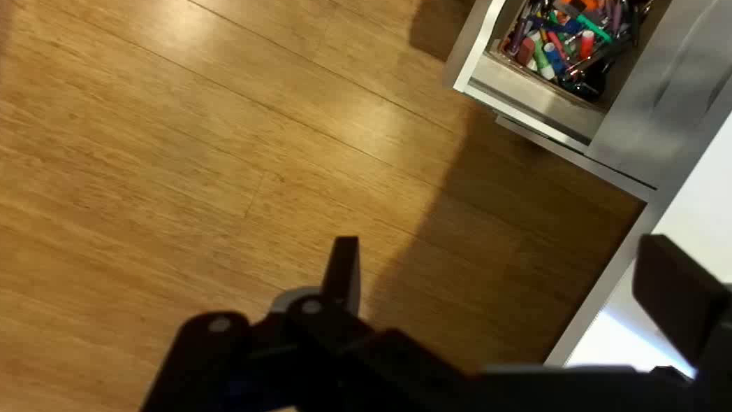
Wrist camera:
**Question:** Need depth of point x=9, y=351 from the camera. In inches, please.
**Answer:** 55.4 inches

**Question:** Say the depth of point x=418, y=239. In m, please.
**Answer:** 1.320 metres

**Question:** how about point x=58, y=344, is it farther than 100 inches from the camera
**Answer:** no

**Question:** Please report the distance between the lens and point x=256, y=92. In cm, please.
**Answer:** 120.6 centimetres

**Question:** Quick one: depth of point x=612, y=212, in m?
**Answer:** 1.306 metres

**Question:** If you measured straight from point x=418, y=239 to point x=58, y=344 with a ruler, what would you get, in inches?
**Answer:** 38.5 inches

